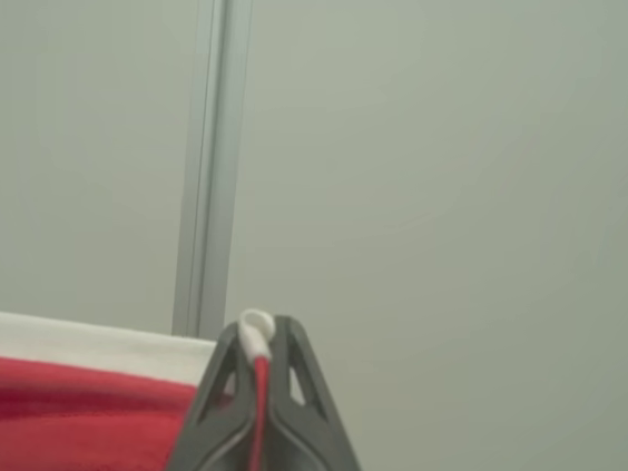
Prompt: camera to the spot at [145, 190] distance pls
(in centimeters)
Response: 64.9

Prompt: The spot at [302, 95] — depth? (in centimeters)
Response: 63.0

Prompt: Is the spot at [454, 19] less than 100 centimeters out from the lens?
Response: yes

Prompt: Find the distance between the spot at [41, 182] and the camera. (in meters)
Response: 0.663

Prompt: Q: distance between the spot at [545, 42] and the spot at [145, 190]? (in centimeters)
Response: 46.0

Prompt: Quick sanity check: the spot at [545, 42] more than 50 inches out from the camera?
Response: no

